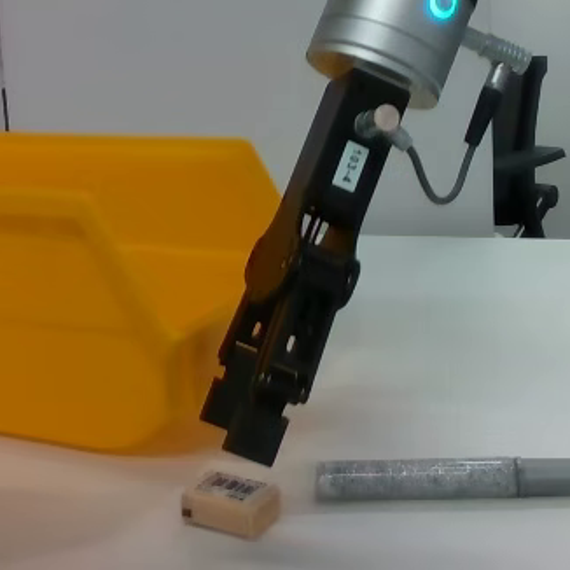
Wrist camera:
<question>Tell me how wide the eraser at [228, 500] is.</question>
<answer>That'd be about 2.2 centimetres.</answer>
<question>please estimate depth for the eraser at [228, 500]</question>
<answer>Depth: 39.9 centimetres.</answer>
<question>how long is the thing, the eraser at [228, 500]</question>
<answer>Somewhere around 3.7 centimetres.</answer>
